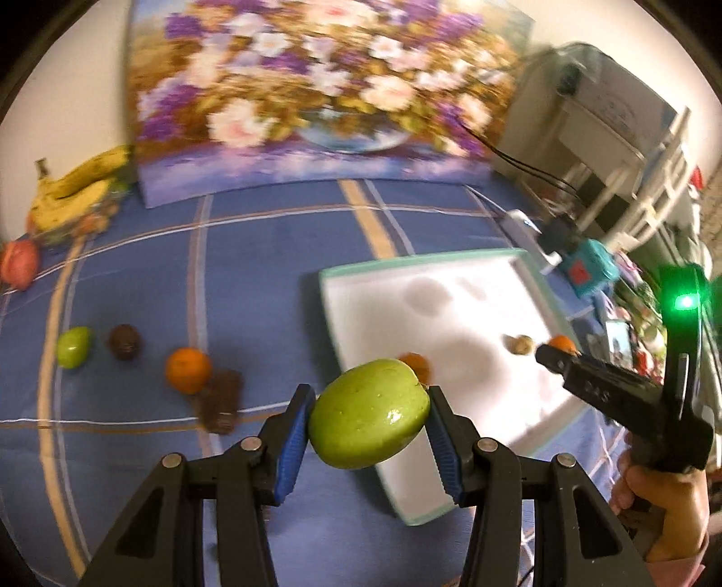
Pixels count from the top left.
Tell me the distance from the viewpoint to the brown date-like fruit at <221, 400>. Answer in a sentence.
The brown date-like fruit at <221, 400> appears at a camera distance of 183 millimeters.
Tell me the distance from the viewpoint to the large green apple at <368, 420>. Answer in a sentence.
The large green apple at <368, 420> appears at a camera distance of 88 millimeters.
Tell me the distance from the viewpoint to the white tray at <451, 325>. Answer in a sentence.
The white tray at <451, 325> appears at a camera distance of 286 millimeters.
Tell me the distance from the viewpoint to the spot at <548, 439>. Answer in a sentence.
The spot at <548, 439> appears at a camera distance of 220 millimeters.
